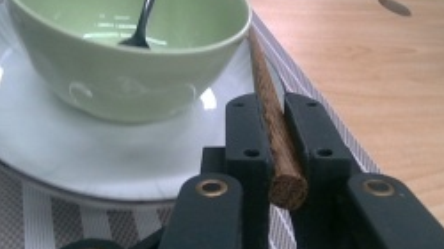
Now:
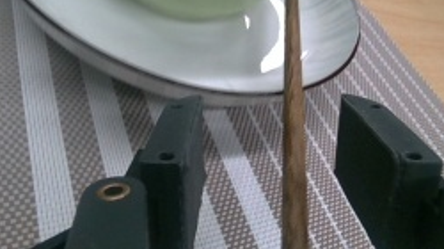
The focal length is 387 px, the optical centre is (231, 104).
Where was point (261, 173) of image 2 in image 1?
out of view
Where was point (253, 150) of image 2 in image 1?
hidden
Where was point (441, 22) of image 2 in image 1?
[398, 96]
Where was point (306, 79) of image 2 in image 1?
hidden
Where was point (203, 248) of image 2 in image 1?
out of view
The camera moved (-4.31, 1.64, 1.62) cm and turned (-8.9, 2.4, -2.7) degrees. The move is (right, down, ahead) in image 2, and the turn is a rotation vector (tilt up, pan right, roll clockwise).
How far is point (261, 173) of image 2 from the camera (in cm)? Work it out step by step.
In image 1: out of view, so can't triangulate
Depth ≈ 15.8 cm
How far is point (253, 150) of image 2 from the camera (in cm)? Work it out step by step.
In image 1: hidden, so can't triangulate
Depth ≈ 16.4 cm
